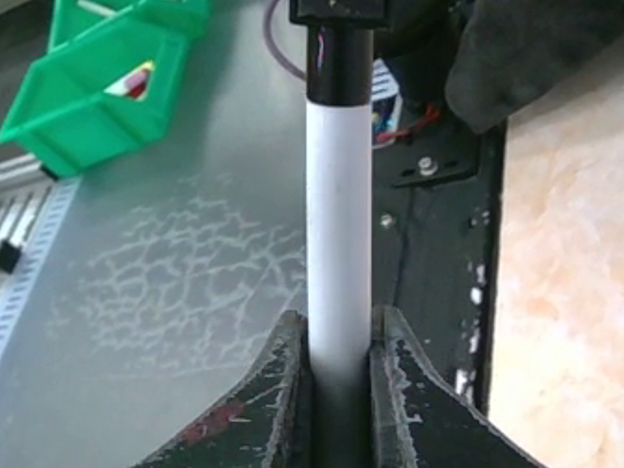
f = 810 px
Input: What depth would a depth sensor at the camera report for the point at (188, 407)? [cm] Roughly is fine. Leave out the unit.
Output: 58
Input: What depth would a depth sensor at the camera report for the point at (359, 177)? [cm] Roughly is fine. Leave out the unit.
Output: 12
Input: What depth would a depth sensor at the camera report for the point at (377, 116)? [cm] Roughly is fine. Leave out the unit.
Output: 67
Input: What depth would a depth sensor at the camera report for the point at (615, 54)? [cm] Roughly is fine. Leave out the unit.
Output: 56
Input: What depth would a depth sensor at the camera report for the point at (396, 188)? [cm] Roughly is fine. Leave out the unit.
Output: 59
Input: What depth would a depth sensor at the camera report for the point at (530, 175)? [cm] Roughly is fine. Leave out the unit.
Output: 54
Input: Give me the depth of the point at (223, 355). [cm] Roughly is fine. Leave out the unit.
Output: 59
